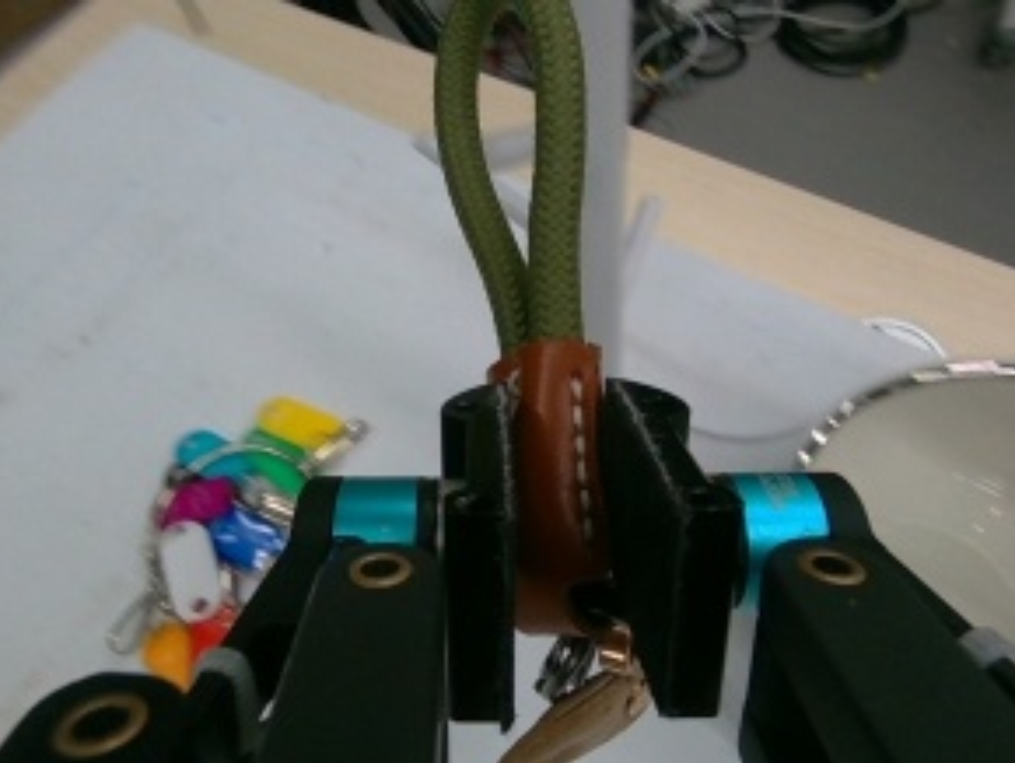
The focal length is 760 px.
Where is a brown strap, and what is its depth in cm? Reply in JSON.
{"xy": [547, 372], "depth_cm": 11.7}
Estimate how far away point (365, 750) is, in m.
0.050
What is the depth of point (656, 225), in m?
0.411
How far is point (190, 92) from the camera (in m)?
0.508
